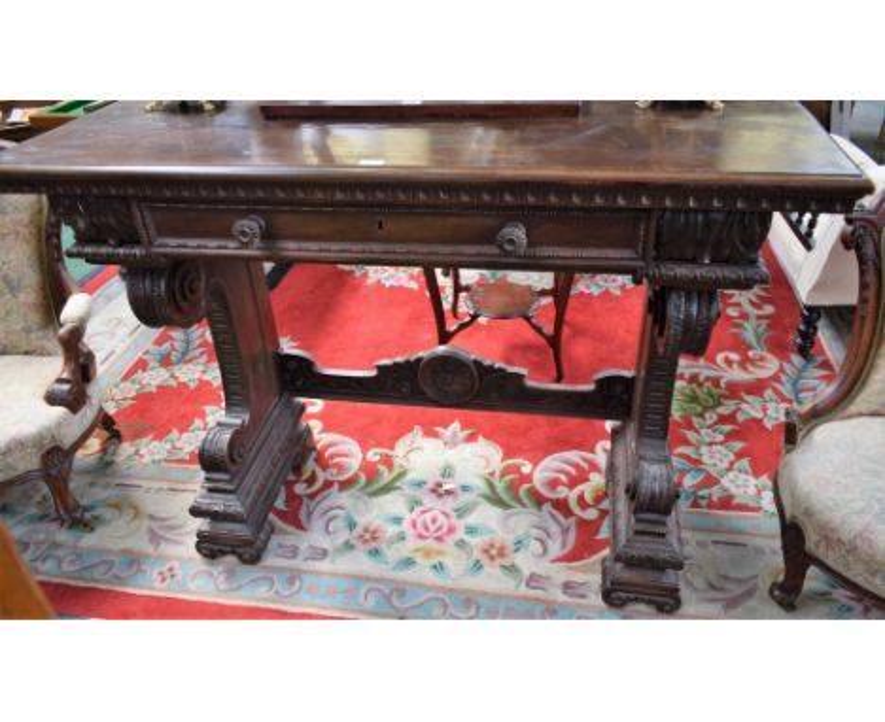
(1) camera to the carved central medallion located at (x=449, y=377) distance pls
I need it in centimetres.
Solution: 185.4cm
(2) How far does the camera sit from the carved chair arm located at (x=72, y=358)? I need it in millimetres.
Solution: 1810mm
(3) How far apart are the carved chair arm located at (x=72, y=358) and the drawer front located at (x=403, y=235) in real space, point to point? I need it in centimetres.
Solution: 84.1cm
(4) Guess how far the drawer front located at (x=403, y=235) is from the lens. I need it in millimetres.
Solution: 1412mm
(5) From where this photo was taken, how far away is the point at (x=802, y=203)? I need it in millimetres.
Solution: 1283mm
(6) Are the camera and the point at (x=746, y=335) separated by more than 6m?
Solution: no
